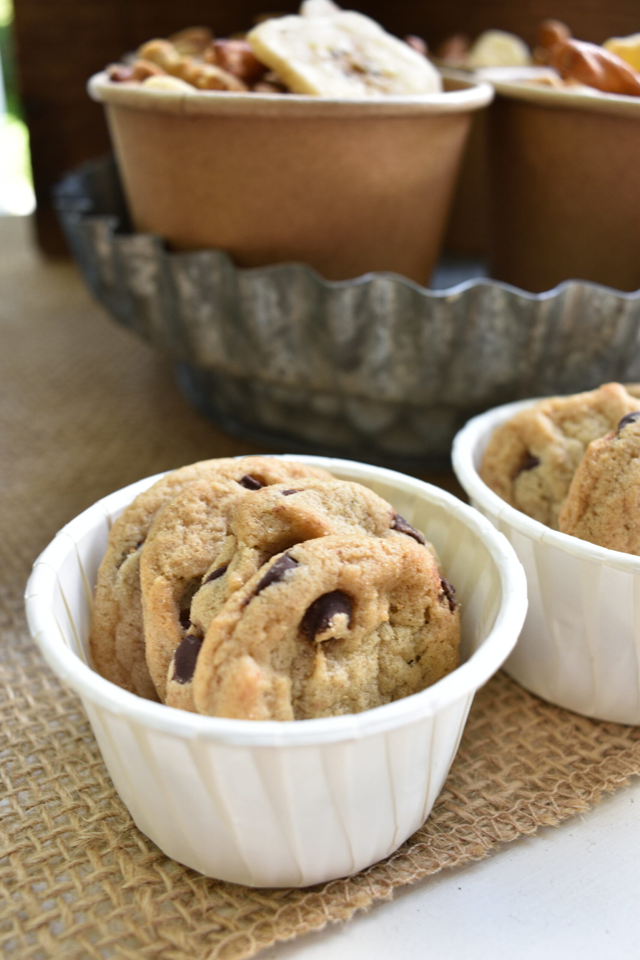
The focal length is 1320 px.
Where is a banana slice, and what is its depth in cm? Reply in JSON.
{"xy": [341, 57], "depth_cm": 29.9}
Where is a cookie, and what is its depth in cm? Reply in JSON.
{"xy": [329, 633], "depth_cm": 21.2}
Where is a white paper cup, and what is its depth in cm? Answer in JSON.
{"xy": [287, 763], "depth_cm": 19.9}
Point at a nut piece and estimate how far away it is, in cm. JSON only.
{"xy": [235, 60], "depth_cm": 29.9}
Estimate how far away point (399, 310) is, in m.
0.285
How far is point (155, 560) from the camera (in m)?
0.225
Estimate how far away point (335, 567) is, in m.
0.214
